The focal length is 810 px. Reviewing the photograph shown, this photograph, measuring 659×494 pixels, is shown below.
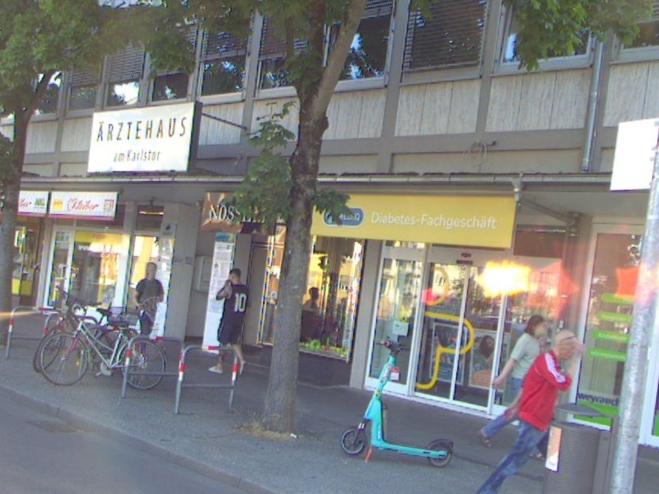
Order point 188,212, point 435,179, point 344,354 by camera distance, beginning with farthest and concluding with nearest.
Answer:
point 188,212 → point 344,354 → point 435,179

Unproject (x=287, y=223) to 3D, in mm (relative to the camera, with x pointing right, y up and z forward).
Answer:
(-473, 243, 8943)

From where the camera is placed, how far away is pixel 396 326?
13475mm

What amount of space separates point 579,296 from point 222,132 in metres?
8.44

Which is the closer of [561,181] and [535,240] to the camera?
[561,181]

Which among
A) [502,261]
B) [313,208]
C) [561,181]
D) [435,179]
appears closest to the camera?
[313,208]

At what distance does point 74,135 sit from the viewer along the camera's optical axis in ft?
68.0

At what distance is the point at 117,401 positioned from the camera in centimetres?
981

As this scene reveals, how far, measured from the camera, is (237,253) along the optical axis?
53.1 feet

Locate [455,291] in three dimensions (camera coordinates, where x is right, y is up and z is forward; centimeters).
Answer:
(239, -83, 1559)

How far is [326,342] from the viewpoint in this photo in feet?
52.0

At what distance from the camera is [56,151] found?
21212 mm

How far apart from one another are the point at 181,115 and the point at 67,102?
7.48m

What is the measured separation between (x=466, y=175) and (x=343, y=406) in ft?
13.1

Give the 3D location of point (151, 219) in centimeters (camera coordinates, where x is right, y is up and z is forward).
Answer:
(-415, 61, 1892)

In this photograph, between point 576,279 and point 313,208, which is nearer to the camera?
point 313,208

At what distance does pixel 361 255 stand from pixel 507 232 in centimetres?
486

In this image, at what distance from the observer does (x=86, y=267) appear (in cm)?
2167

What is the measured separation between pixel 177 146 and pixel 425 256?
505 centimetres

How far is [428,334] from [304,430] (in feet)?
18.3

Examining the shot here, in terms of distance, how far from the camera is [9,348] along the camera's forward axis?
13492 mm

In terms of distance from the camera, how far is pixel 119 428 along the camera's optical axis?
8.16m

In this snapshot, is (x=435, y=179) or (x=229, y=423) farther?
(x=435, y=179)
